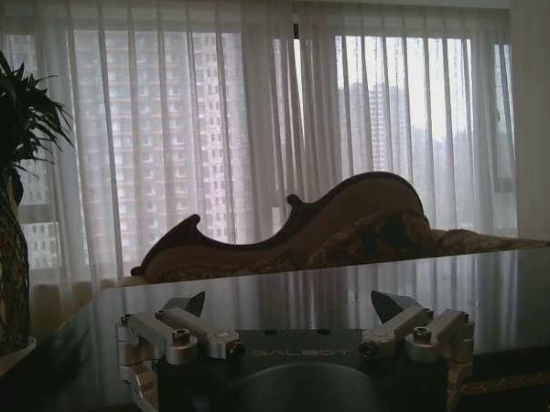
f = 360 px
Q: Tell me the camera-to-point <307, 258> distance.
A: 1.82 m
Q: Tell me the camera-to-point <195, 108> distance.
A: 2.48 m
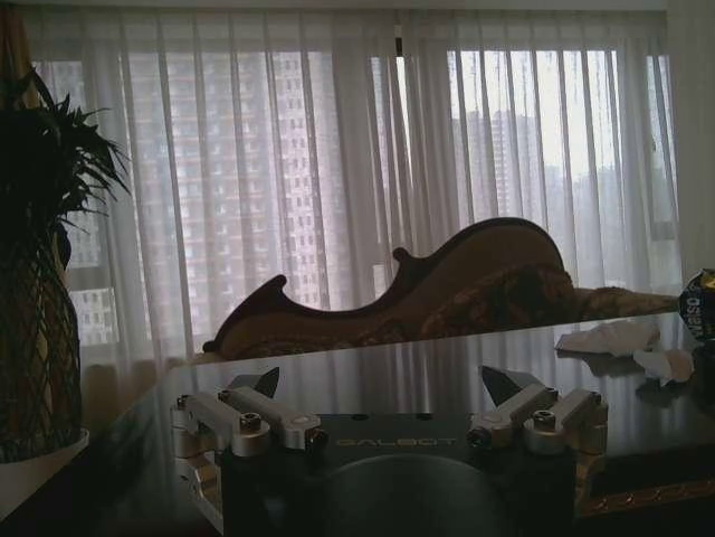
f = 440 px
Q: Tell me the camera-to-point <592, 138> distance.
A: 2.78 m
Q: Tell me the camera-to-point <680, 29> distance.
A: 2.22 m
